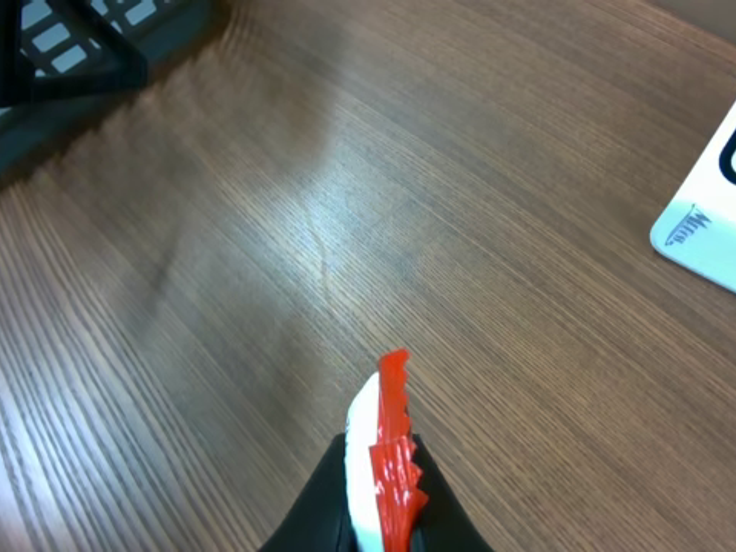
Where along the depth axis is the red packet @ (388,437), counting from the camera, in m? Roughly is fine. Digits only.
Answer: 0.07
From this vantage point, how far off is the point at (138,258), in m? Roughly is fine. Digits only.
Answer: 0.39
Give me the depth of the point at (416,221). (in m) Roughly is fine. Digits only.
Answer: 0.37
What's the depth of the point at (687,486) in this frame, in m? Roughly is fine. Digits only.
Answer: 0.27
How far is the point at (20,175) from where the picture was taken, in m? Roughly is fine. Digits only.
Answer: 0.44
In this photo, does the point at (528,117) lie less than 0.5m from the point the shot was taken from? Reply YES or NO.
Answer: YES
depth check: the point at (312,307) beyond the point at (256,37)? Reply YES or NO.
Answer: NO
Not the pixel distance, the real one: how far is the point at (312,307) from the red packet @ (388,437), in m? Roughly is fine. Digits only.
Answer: 0.28
